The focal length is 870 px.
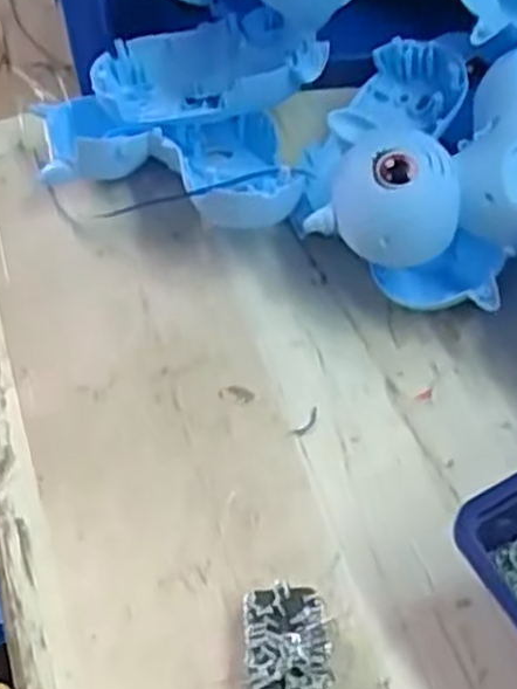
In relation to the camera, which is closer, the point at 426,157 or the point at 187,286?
the point at 426,157

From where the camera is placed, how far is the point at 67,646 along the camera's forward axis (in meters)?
0.34

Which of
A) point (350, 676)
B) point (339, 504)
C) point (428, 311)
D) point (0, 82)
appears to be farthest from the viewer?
point (0, 82)

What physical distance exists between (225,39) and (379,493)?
0.906 ft

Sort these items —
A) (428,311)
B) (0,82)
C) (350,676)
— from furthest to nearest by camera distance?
(0,82)
(428,311)
(350,676)

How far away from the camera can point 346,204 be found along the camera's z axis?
40.8 centimetres

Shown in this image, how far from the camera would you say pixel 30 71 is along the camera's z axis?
565 mm

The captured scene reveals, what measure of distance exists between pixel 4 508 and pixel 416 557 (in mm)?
179

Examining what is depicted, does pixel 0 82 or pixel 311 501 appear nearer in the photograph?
pixel 311 501

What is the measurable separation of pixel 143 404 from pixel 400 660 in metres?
0.16

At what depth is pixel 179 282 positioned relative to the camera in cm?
45.7

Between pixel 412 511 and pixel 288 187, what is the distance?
163 millimetres

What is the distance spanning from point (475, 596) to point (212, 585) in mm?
107

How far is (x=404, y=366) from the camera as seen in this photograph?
420 millimetres

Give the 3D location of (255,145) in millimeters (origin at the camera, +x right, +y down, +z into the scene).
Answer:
(-2, -114, 507)

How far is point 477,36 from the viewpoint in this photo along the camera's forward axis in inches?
17.61

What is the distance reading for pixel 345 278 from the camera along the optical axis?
45.1 cm

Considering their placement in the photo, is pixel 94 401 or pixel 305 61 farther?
pixel 305 61

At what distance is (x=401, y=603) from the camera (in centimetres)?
35.3

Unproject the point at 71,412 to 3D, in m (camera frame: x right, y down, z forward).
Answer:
(-0.088, 0.032, 0.405)

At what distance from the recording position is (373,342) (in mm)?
429

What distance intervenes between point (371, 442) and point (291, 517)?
5.3cm

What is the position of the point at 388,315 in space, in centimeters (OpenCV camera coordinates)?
(6.4, -1.4, 43.7)
